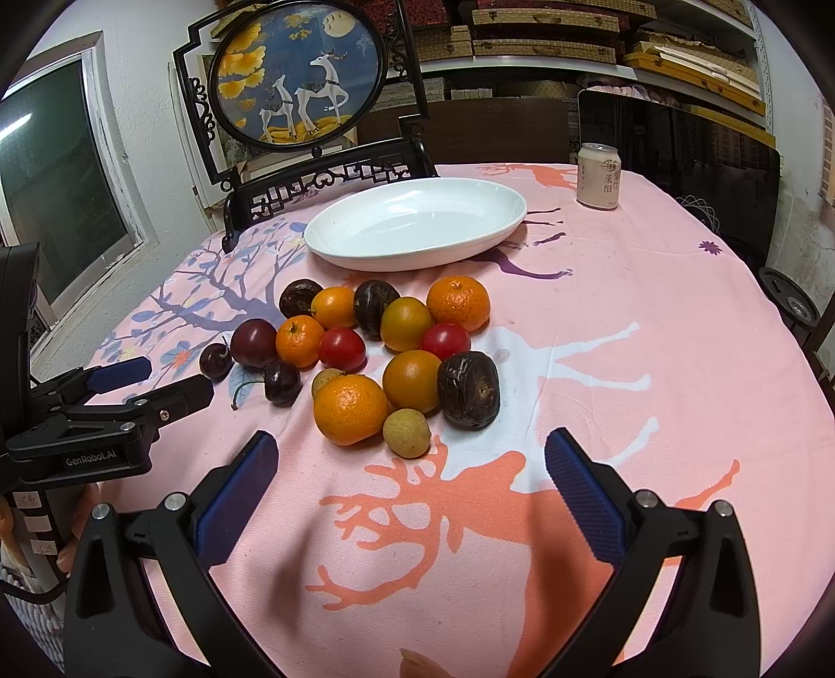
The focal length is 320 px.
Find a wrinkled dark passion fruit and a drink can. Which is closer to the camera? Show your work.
Wrinkled dark passion fruit: pixel (468, 377), depth: about 15.8 cm
Drink can: pixel (598, 163), depth: about 32.6 cm
Compare the depths: 15.8 < 32.6
Closer to the camera: wrinkled dark passion fruit
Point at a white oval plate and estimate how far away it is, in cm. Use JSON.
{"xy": [410, 225], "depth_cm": 38.1}
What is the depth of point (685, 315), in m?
0.196
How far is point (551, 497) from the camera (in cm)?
13.3
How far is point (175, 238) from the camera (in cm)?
105.9
